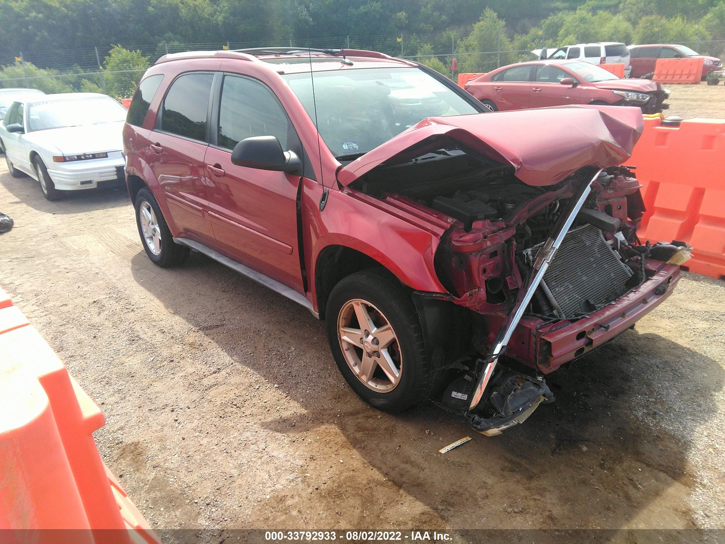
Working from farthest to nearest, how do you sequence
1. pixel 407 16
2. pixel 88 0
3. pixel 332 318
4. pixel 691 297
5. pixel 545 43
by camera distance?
pixel 407 16 > pixel 88 0 > pixel 545 43 > pixel 691 297 > pixel 332 318

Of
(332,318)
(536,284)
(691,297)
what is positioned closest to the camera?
(536,284)

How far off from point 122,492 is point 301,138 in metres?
2.23

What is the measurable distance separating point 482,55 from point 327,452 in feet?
98.9

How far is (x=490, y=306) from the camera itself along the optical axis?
8.93 ft

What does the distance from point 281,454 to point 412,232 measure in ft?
4.66

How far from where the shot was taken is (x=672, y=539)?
88.0 inches

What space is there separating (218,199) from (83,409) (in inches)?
108

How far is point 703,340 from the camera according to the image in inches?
146

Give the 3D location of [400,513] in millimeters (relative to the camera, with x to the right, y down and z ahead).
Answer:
(181, 1143, 2457)

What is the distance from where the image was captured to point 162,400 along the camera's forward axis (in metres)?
3.43

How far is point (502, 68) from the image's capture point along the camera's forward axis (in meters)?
13.4

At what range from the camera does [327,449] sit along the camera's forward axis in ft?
9.49

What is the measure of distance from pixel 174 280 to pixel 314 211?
8.83ft

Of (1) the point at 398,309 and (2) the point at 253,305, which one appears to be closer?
(1) the point at 398,309

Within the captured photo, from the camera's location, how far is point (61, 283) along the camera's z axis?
5.43m

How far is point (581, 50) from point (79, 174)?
63.7 feet

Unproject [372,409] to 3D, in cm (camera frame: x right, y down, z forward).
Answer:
(6, 86, 322)

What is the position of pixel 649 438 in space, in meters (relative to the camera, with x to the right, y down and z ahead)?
(1.57, 0.91, 2.83)

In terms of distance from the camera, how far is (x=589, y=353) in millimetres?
3117

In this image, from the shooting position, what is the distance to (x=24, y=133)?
9.34 metres

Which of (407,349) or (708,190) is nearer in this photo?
(407,349)
